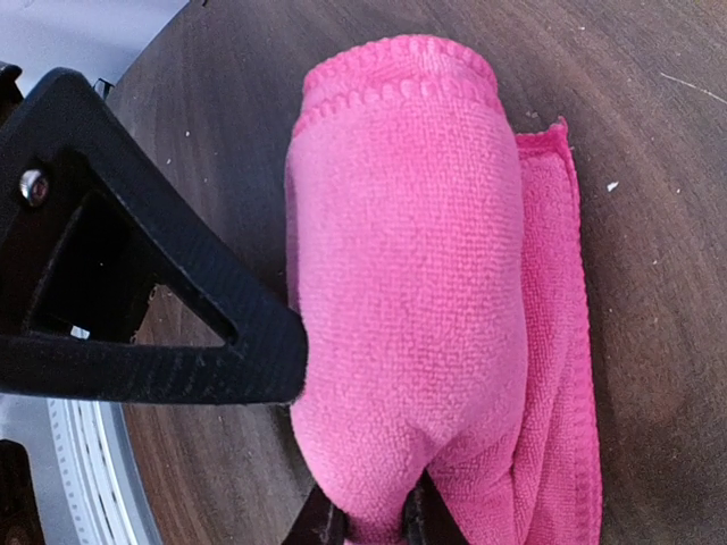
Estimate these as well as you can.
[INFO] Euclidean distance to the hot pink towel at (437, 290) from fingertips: 57 mm
